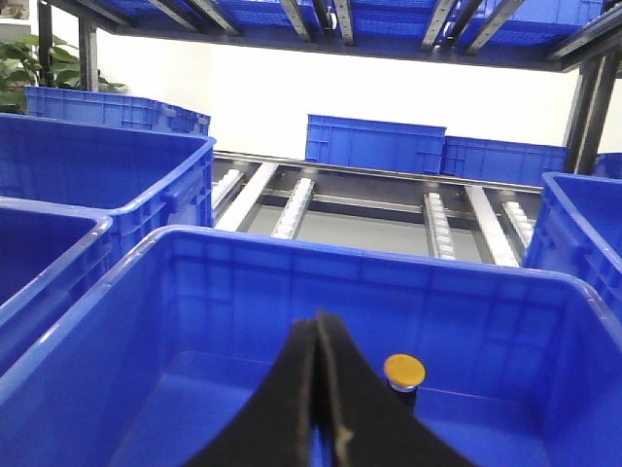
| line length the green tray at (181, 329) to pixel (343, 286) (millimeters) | not found |
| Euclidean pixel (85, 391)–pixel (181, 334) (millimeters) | 169 |
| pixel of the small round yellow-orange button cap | (405, 370) |
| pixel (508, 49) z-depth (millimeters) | 1788 |
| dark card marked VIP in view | false |
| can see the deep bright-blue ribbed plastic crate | true |
